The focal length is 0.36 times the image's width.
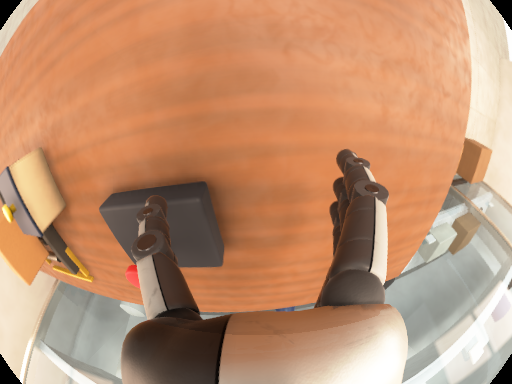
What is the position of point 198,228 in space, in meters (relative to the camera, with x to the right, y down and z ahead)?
(-0.071, 0.045, 0.214)

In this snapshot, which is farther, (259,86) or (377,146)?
(377,146)

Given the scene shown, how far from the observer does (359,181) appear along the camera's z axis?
78 millimetres

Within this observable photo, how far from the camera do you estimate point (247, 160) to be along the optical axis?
0.719 ft

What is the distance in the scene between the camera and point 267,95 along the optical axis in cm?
17.9

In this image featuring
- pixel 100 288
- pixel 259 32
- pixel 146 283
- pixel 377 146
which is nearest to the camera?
pixel 146 283

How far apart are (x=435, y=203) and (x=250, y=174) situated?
450 mm

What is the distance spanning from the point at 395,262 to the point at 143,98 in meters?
0.672

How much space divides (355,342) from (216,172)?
22.0 centimetres

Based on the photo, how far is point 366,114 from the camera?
19.1 centimetres

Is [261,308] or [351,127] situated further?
[261,308]

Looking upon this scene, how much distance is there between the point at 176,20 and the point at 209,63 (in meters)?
0.071

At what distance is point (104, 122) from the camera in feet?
0.565

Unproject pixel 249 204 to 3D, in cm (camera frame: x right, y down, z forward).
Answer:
(-0.9, 1.7, 25.4)

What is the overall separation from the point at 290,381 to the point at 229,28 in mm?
235

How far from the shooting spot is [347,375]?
17 millimetres

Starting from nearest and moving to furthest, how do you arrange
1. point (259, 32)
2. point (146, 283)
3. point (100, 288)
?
point (146, 283) < point (259, 32) < point (100, 288)

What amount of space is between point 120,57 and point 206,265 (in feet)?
1.023

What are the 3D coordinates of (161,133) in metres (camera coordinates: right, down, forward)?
(-0.114, -0.071, 0.192)

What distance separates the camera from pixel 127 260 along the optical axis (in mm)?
320

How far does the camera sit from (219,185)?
23.5 centimetres

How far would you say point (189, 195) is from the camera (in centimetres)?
19.8
